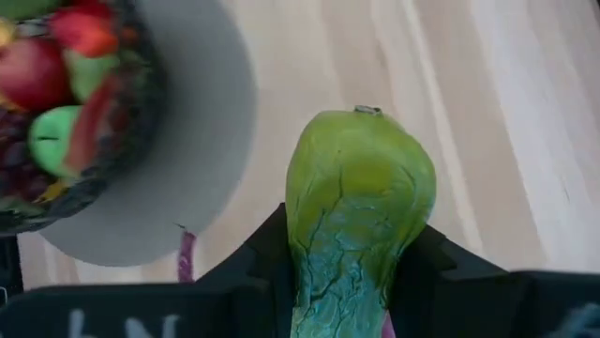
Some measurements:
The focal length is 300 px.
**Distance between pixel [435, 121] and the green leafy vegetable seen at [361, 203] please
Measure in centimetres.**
roughly 25.5 centimetres

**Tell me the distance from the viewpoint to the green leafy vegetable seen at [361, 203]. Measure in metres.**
roughly 0.071 metres

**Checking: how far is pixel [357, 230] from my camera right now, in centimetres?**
roughly 7.3 centimetres

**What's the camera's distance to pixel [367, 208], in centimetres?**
roughly 7.1 centimetres

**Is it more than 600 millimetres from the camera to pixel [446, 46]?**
no

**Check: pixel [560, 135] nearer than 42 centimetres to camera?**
yes

